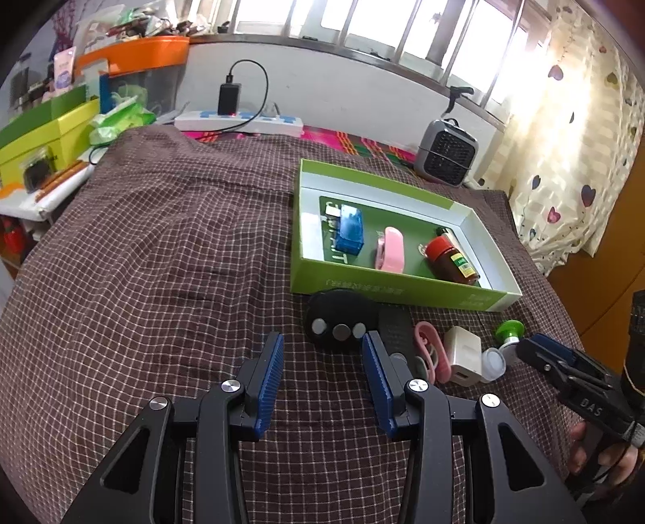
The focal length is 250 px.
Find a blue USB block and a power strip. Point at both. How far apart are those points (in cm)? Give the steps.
Blue USB block: pixel (350, 222), depth ≈ 21.6 cm
Power strip: pixel (191, 121), depth ≈ 35.1 cm
Gap across the image ≈ 35.8 cm
Depth gap = 35.1 − 21.6 = 13.5 cm
Straight-line distance = √(gap across the image² + depth gap²) = √(35.8² + 13.5²) = 38.3 cm
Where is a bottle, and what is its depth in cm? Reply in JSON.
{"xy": [448, 263], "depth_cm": 21.5}
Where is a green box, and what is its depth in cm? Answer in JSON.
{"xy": [386, 202], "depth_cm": 28.2}
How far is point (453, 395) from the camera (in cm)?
14.9
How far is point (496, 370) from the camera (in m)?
0.152
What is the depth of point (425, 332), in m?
0.171
